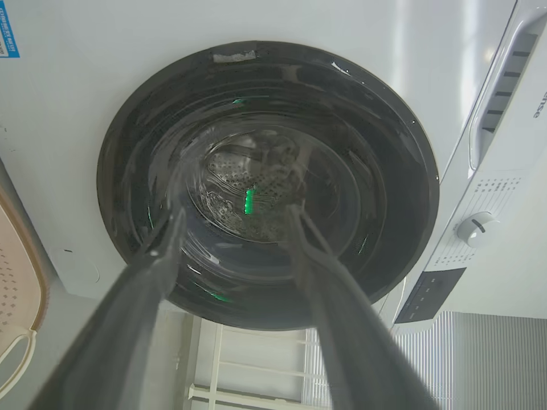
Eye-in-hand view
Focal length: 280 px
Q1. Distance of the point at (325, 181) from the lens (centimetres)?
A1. approx. 45.2 centimetres

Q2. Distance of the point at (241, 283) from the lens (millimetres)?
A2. approx. 533 millimetres

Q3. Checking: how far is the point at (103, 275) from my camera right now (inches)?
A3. approx. 22.3 inches

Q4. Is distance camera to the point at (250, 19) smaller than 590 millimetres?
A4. yep

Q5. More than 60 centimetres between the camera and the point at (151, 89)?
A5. nope

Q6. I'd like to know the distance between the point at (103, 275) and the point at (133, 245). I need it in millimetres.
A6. approx. 191 millimetres

